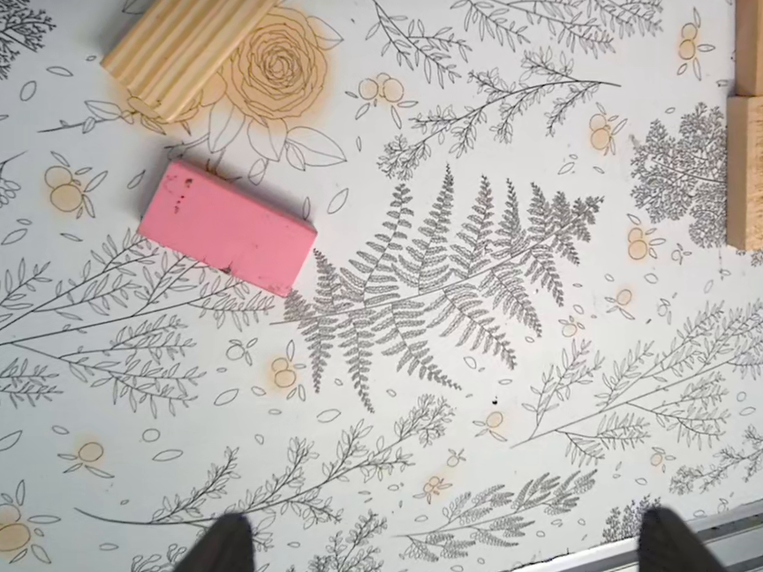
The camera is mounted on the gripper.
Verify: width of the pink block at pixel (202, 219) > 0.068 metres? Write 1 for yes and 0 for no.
0
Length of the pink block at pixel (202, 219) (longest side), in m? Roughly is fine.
0.06 metres
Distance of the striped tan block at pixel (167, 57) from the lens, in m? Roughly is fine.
0.21 metres
